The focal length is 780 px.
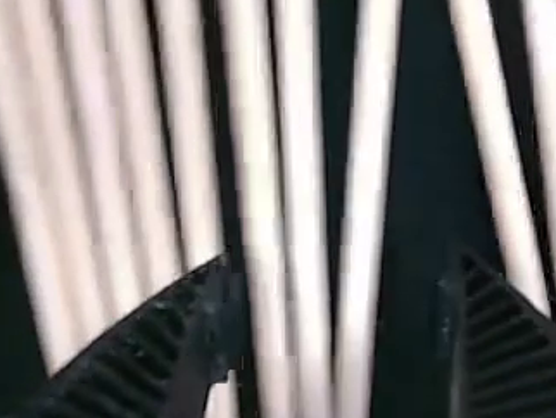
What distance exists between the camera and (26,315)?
0.14 m

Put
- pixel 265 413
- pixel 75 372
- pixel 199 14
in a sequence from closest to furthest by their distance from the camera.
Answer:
pixel 75 372 → pixel 199 14 → pixel 265 413

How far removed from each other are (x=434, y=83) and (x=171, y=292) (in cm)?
5.5

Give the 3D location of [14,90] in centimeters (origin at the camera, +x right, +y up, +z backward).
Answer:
(-4.2, 1.9, -12.6)

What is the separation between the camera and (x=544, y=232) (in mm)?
142

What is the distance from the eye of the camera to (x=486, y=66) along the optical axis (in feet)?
0.42

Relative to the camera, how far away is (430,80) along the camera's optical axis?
13.1 cm

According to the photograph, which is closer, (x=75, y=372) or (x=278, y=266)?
(x=75, y=372)

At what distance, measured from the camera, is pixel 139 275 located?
0.453 feet

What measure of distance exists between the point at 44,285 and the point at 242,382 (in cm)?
4.0

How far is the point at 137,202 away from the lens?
0.13 metres

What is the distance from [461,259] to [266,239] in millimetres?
33

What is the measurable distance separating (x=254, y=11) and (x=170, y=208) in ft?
0.12

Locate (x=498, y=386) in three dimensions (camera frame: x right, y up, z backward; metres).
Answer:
(0.027, -0.022, -0.098)

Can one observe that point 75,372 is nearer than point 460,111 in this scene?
Yes

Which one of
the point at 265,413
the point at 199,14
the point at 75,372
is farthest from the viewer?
the point at 265,413

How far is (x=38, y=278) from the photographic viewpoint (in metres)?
0.14

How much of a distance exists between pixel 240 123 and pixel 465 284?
0.146 ft

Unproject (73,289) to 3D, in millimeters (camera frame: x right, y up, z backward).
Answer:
(-35, -14, -138)

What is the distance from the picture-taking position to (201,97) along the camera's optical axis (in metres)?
0.13

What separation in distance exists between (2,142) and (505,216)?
86 mm

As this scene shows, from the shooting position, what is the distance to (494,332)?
0.11 m

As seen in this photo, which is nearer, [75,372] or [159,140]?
[75,372]
